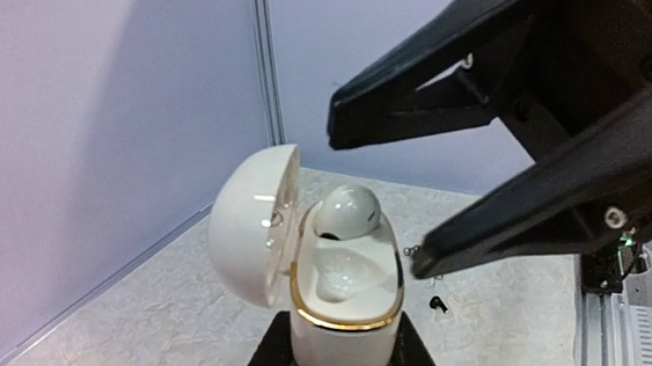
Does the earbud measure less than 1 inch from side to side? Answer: Yes.
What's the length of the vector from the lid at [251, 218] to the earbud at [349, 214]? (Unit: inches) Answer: Looks like 1.1 inches.
